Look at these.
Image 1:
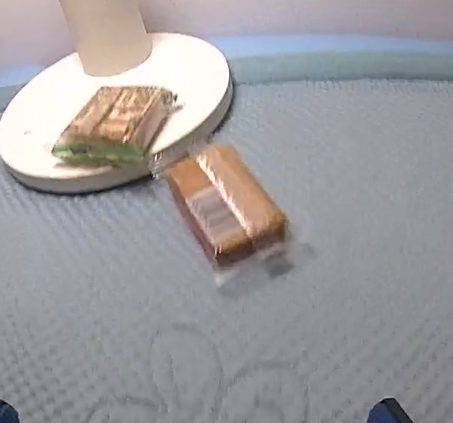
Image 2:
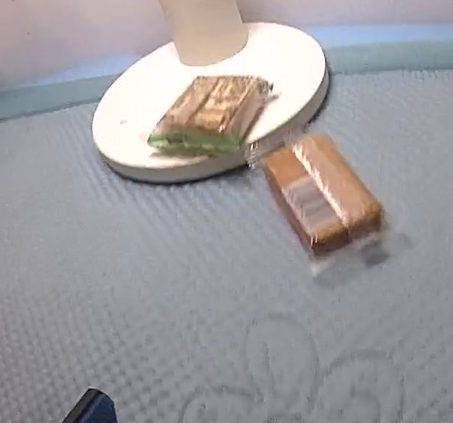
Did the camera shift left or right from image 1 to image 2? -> Left.
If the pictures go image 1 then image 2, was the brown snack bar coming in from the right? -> No.
